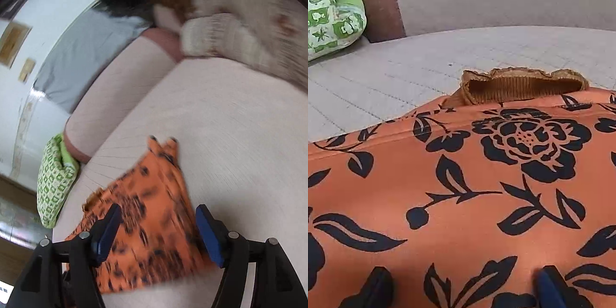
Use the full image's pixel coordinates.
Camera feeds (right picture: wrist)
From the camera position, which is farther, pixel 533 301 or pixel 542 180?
pixel 542 180

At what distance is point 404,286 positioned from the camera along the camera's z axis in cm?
10.2

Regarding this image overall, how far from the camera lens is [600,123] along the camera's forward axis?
0.580 ft

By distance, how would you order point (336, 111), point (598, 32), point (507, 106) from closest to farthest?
point (507, 106) → point (336, 111) → point (598, 32)

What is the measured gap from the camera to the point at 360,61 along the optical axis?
0.408 metres

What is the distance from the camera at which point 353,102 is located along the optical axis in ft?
0.944

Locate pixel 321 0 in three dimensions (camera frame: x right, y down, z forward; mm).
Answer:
(-253, -301, 376)

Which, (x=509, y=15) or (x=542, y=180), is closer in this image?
(x=542, y=180)

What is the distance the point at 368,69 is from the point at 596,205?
358 mm

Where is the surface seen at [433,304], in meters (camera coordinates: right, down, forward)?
(-0.012, 0.062, 0.096)

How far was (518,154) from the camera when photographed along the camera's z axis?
0.514 ft

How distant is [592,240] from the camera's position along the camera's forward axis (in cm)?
11.0

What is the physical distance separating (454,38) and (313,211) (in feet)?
1.302

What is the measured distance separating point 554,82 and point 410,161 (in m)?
0.152

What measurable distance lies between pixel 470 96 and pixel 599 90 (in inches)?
4.96

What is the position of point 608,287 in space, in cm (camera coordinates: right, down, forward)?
(6.5, 5.5, 9.0)

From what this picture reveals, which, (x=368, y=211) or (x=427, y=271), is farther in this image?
(x=368, y=211)

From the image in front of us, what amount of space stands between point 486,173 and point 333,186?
95 millimetres

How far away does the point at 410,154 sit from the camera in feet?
0.542

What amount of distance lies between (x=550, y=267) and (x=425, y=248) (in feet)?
0.189

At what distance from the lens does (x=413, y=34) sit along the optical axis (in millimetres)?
527

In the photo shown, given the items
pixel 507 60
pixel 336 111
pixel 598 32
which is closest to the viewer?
pixel 336 111

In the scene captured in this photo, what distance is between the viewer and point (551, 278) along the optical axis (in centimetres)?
9.1
